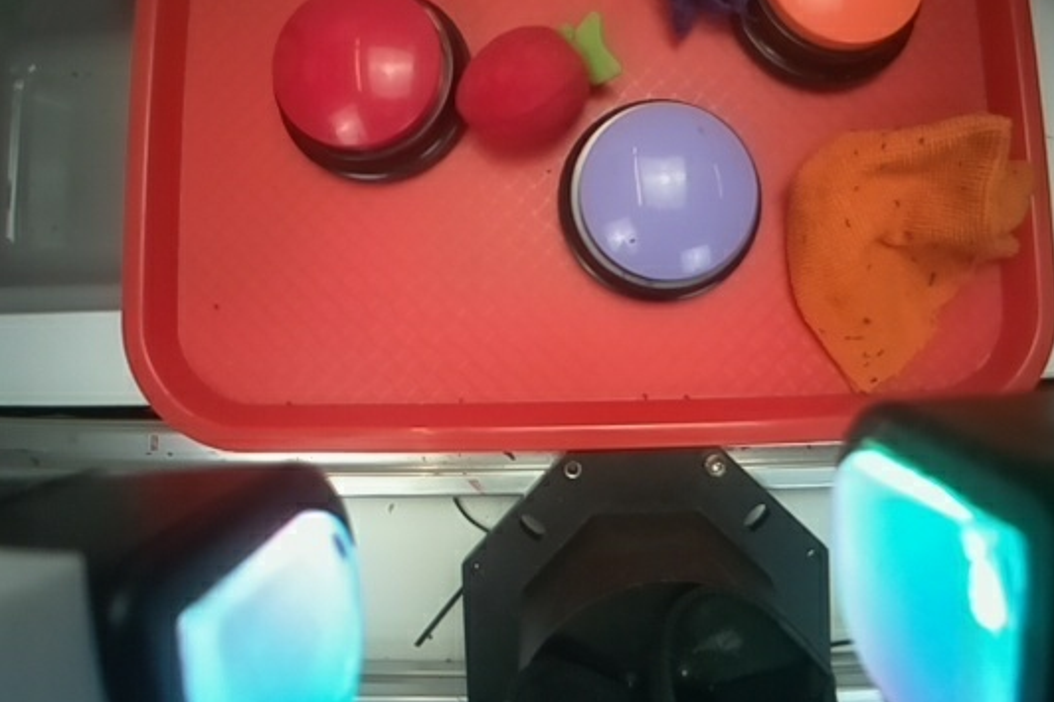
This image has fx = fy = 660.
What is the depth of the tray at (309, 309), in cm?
31.1
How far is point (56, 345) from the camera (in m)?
0.310
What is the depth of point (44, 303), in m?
0.313
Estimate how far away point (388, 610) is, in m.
0.294
